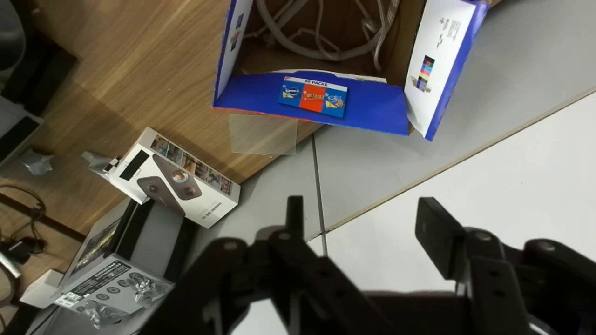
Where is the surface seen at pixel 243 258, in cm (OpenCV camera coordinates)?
(-1.9, 3.0, 11.4)

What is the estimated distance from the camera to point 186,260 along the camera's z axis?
74.2cm

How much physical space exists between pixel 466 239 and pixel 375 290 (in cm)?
31.3

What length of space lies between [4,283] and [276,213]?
0.854m

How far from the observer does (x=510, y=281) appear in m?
0.093

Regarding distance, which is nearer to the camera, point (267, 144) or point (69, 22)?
point (69, 22)

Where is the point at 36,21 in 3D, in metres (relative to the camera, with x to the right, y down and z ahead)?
(-0.419, -0.235, 0.542)

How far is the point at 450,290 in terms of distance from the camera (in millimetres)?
352

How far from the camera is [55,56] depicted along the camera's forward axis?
570 mm

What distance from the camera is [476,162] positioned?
16.88 inches

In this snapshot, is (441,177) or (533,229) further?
(441,177)

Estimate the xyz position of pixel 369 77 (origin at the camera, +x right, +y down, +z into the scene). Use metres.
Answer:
(0.092, -0.122, 0.454)

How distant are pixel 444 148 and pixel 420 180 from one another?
0.058 meters

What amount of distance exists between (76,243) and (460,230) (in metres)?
1.027

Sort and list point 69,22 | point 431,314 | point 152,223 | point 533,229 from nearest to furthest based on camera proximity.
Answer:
point 431,314 < point 533,229 < point 69,22 < point 152,223

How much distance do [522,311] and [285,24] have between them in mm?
546

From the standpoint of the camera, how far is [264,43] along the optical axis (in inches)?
22.39

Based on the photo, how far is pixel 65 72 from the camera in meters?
0.591

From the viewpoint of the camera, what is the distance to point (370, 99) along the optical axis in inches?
17.03

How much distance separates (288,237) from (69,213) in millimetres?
909

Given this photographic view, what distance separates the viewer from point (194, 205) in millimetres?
726

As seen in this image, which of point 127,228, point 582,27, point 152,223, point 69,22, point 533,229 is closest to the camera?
point 533,229

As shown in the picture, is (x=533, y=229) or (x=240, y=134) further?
(x=240, y=134)
